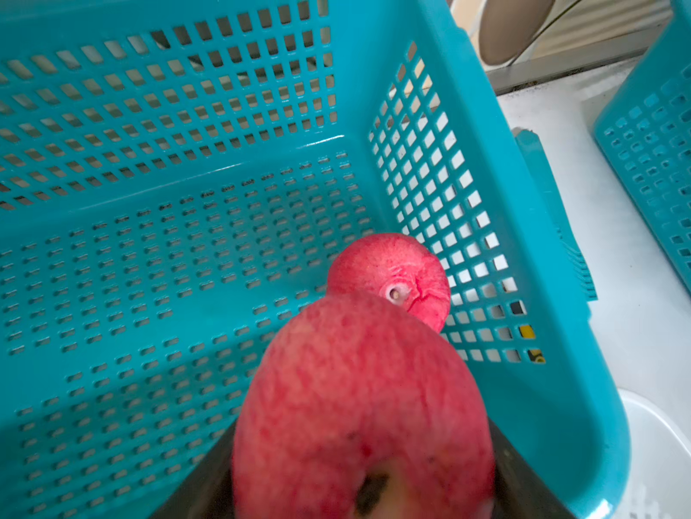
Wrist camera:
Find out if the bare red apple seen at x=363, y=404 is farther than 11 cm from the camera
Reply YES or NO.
NO

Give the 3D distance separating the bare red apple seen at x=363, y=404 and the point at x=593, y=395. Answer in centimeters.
10.2 cm

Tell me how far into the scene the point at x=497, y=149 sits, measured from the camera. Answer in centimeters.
12.4 cm

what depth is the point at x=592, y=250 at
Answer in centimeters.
22.5 cm

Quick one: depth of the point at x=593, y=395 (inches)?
4.2 in

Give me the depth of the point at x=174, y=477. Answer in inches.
7.4 in

